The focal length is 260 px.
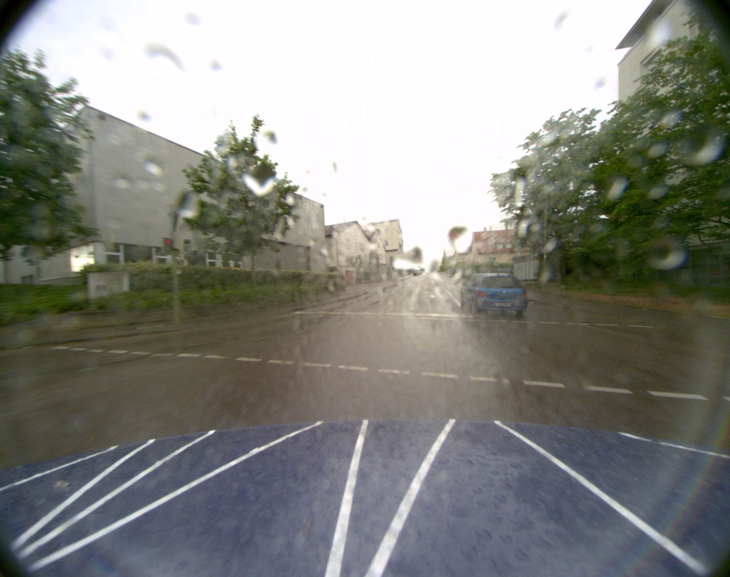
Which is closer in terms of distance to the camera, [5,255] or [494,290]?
[494,290]

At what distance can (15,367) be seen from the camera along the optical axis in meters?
5.48

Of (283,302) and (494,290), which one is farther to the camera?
(283,302)

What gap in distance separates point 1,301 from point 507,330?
17244mm

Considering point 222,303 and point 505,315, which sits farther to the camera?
point 222,303

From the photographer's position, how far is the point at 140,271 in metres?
11.2

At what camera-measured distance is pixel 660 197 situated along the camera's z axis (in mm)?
8229

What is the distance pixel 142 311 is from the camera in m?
9.40

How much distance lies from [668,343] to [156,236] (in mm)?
25251

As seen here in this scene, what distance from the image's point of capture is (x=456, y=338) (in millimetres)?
6583

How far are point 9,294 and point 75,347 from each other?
749 cm

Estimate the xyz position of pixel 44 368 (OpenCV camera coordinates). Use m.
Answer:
(-6.68, 1.60, 5.32)

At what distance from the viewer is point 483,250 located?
5334cm

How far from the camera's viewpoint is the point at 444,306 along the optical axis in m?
11.9

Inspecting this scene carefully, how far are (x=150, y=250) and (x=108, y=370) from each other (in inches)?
798

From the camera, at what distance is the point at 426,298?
50.1ft

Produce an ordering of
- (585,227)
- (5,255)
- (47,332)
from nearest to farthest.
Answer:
(47,332) < (5,255) < (585,227)

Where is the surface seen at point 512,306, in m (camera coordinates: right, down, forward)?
(4.32, 0.43, 7.59)

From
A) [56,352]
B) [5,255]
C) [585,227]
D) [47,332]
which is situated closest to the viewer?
[56,352]

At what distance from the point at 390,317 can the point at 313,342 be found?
12.6ft

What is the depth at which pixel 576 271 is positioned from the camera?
19.2 m

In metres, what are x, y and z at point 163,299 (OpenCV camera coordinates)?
(-7.81, 0.32, 9.86)

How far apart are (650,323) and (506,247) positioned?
165ft
